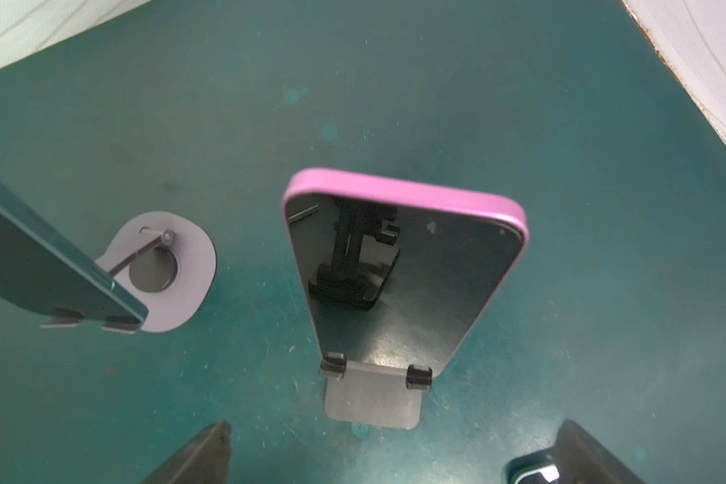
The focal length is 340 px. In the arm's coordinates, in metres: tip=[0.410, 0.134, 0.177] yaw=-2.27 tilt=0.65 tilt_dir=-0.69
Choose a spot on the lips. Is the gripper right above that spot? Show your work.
Lips: pixel (418, 376)
Spot straight below the gripper: (390, 375)
Error right in the picture ≈ 0.016 m
Error up in the picture ≈ -0.001 m
Picture right, in the arm's axes = (cos(yaw), sin(yaw)) = (cos(-2.27), sin(-2.27)) = (-0.644, -0.765)
Picture up, in the arm's axes = (-sin(yaw), cos(yaw)) = (0.765, -0.644)
Move = error right × picture right + error up × picture up = 0.016 × (-0.644, -0.765) + (-0.001) × (0.765, -0.644) = (-0.011, -0.012) m
Goal = tip + move = (0.410, 0.134) + (-0.011, -0.012) = (0.399, 0.122) m
Distance to move = √((-0.011)² + (-0.012)²) = 0.016 m
Lined up (within 0.02 m)? 0.016 < 0.02, so yes
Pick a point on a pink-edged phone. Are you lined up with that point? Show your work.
Pink-edged phone: pixel (405, 273)
Spot straight below the gripper: (390, 375)
Error right in the picture ≈ 0.005 m
Error up in the picture ≈ 0.046 m
Picture right, in the arm's axes = (cos(yaw), sin(yaw)) = (cos(-2.27), sin(-2.27)) = (-0.644, -0.765)
Picture up, in the arm's axes = (-sin(yaw), cos(yaw)) = (0.765, -0.644)
Move = error right × picture right + error up × picture up = 0.005 × (-0.644, -0.765) + 0.046 × (0.765, -0.644) = (0.032, -0.033) m
Goal = tip + move = (0.410, 0.134) + (0.032, -0.033) = (0.442, 0.101) m
Distance to move = √(0.032² + (-0.033)²) = 0.046 m
Lined up (within 0.02 m)? 0.046 ≥ 0.02, so no
